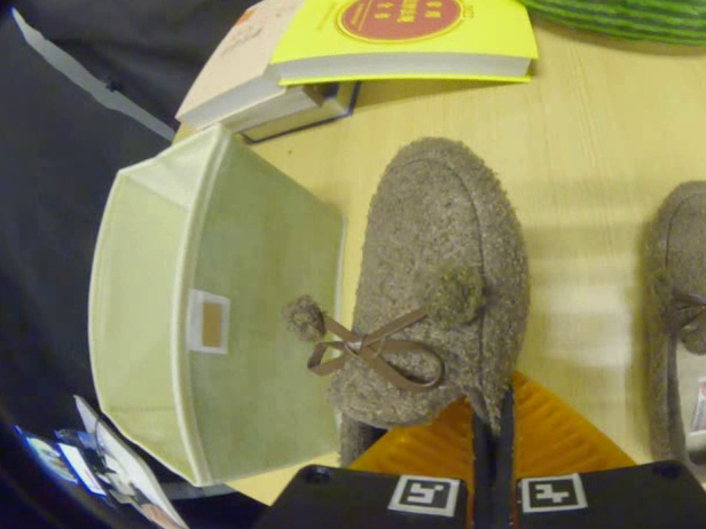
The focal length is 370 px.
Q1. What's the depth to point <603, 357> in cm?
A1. 18.3 cm

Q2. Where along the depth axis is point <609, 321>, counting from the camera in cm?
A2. 18.6 cm

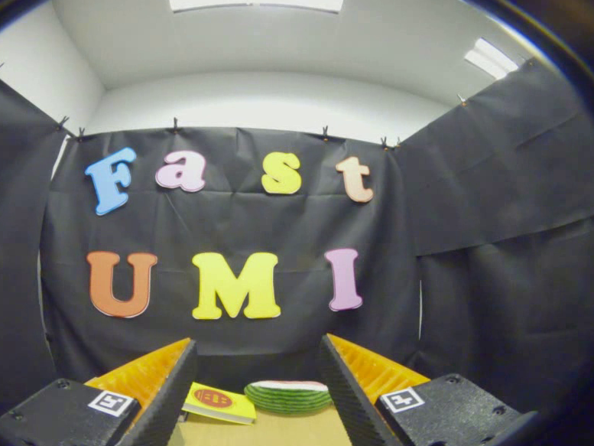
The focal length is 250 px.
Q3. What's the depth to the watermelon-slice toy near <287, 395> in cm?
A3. 54.4 cm

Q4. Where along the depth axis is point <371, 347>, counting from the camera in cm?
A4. 83.0 cm

